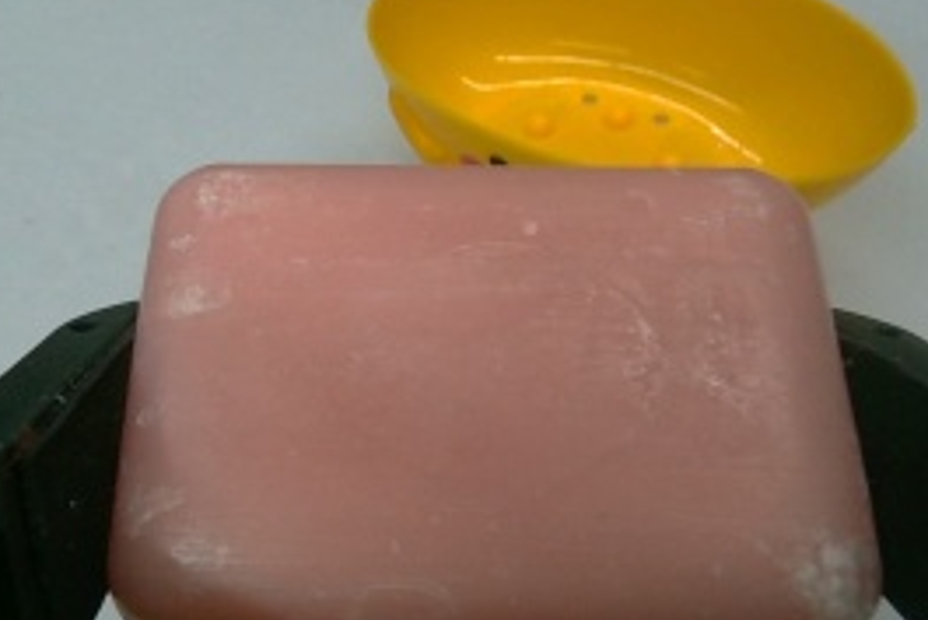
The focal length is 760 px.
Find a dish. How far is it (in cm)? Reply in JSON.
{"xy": [646, 61], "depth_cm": 20.4}
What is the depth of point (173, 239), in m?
0.082
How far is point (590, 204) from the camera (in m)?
0.081
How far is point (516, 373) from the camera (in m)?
0.075
